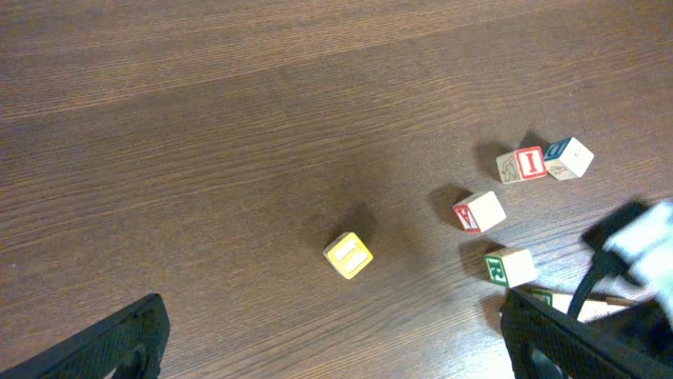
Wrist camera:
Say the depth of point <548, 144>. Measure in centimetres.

~37.6 cm

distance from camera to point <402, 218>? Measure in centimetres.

~33.7 cm

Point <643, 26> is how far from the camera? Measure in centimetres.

~42.1 cm

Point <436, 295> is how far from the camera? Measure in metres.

~0.334 m

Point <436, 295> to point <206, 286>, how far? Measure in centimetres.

~21.6 cm

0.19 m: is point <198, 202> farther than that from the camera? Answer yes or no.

Yes

